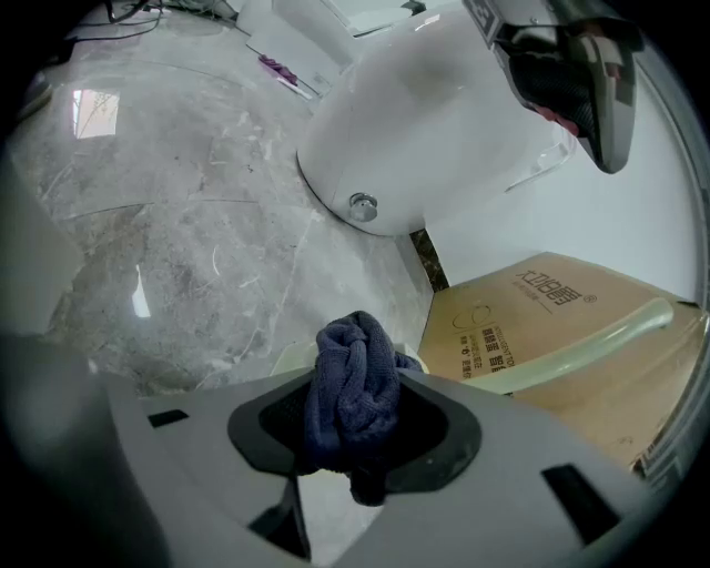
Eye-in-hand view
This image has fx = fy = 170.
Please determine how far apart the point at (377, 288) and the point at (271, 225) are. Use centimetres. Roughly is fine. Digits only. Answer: 25
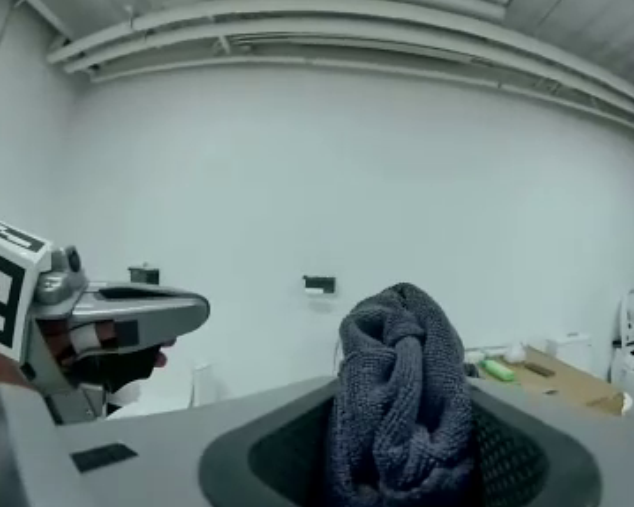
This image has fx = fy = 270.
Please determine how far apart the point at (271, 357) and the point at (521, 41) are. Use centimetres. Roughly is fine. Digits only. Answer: 233
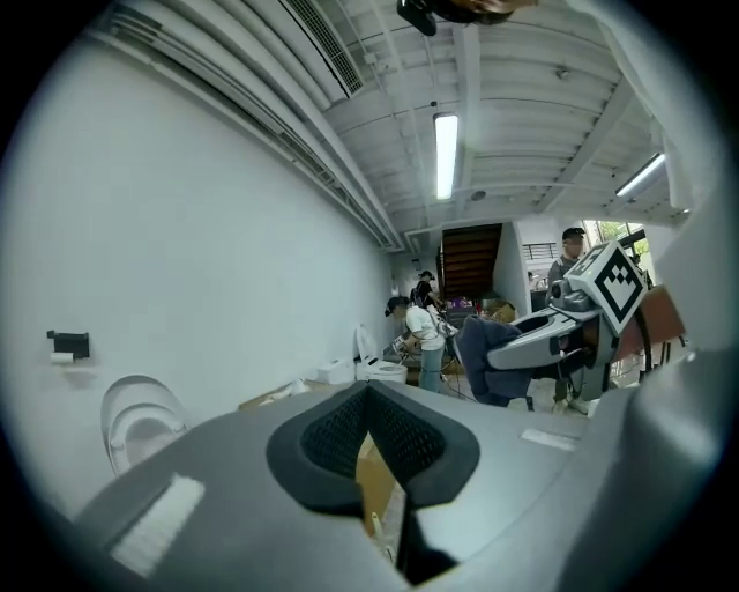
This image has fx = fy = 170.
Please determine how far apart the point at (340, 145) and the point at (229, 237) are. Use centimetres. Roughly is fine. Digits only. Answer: 109
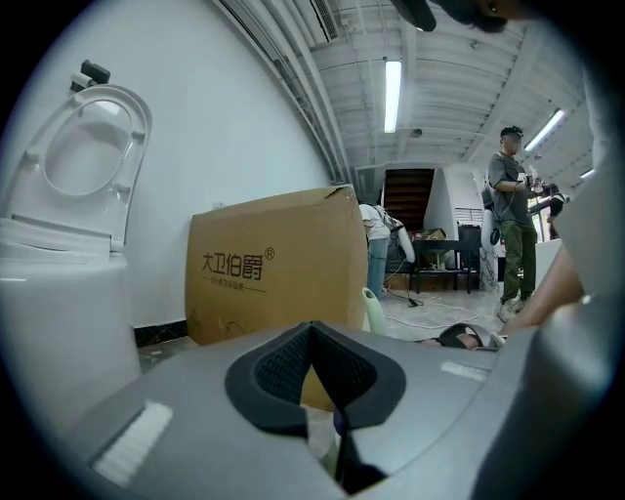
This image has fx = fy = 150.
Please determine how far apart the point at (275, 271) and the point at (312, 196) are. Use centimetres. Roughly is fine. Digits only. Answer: 23
